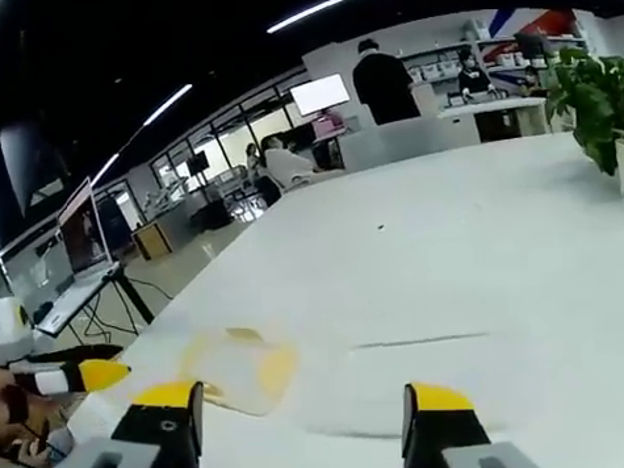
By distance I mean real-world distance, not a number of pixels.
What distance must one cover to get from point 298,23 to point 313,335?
458.8 cm

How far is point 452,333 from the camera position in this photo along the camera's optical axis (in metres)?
0.249

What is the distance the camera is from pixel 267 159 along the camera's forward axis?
2593mm

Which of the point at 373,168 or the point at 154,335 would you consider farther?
the point at 373,168

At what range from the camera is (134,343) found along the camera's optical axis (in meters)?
0.479

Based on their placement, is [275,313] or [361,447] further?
[275,313]

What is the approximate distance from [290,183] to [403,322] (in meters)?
2.370

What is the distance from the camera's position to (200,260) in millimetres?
3377

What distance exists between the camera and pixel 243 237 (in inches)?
34.39

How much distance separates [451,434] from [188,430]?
0.266ft

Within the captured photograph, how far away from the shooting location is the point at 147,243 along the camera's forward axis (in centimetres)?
452.8

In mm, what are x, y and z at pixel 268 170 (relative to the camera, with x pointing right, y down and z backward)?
(-414, -619, -2602)

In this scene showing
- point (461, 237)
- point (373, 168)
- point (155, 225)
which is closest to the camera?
point (461, 237)

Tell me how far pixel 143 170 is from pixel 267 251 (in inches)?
246.09

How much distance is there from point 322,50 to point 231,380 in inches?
210.70

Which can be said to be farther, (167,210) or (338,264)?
(167,210)

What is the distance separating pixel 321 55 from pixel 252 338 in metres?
5.257

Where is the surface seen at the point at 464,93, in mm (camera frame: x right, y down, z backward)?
(2194, -2042, -3166)

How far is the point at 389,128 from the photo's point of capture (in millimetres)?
1029

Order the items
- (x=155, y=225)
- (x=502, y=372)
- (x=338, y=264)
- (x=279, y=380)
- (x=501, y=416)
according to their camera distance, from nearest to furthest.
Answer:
(x=501, y=416) → (x=502, y=372) → (x=279, y=380) → (x=338, y=264) → (x=155, y=225)

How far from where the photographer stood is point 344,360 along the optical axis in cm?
27.5

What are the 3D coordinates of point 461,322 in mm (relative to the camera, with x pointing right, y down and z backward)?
(162, 92, -255)

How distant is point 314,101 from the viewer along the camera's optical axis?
2.807 meters
